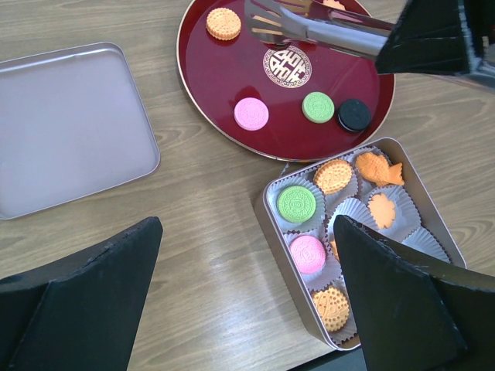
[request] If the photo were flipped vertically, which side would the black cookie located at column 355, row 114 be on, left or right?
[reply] Right
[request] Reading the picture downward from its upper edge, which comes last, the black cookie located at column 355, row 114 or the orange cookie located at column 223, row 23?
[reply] The black cookie
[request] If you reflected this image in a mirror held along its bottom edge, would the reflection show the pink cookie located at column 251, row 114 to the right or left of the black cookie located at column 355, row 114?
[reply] Left
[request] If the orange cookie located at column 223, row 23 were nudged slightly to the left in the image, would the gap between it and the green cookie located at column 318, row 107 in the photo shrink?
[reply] No
